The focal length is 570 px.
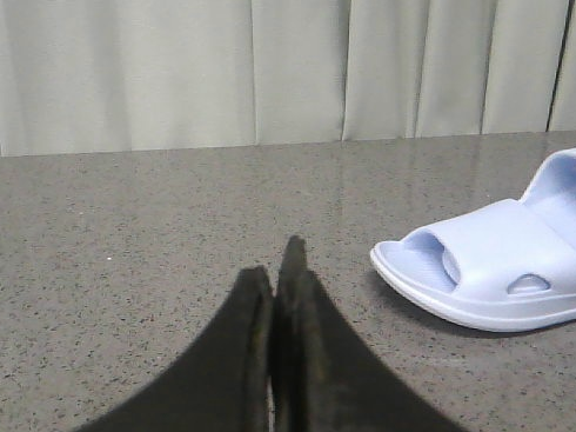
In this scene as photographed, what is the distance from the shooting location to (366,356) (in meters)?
0.087

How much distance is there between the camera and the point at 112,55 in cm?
68.9

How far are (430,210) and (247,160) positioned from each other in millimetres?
241

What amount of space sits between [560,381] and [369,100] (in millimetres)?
462

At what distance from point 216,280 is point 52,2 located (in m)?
0.409

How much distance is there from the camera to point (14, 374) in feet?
1.206

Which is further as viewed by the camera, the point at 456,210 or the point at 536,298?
the point at 456,210

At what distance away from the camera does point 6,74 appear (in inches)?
26.57

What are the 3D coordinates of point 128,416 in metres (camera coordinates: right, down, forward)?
(-0.018, 0.022, 0.066)

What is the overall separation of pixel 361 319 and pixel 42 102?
497mm

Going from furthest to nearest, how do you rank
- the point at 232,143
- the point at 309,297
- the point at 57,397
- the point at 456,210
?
the point at 232,143
the point at 456,210
the point at 57,397
the point at 309,297

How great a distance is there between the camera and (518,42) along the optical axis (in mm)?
742

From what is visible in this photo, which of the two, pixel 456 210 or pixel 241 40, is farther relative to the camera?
pixel 241 40

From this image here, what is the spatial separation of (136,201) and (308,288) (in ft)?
1.699

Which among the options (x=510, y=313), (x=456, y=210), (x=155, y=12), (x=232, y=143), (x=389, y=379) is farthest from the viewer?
(x=232, y=143)

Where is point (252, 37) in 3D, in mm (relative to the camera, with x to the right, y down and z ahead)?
(-44, -218, 692)

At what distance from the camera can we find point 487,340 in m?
0.397

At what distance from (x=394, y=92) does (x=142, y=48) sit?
1.063ft

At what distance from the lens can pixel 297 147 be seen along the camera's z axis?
2.475 ft

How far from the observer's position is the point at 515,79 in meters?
0.765

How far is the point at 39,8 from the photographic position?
649 mm

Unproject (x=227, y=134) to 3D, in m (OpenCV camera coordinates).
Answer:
(-0.079, -0.106, 0.749)

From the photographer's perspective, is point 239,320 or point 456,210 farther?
point 456,210
